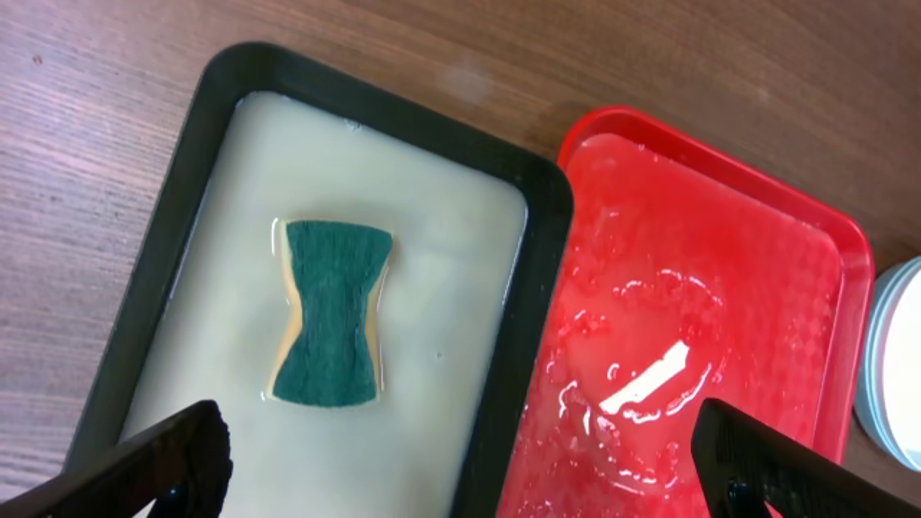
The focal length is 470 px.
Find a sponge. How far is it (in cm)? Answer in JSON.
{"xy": [334, 252], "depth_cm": 21.9}
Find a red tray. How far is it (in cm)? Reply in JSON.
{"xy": [714, 285], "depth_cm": 33.4}
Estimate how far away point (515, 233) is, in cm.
28.1
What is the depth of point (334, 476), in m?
0.245
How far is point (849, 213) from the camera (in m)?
0.388
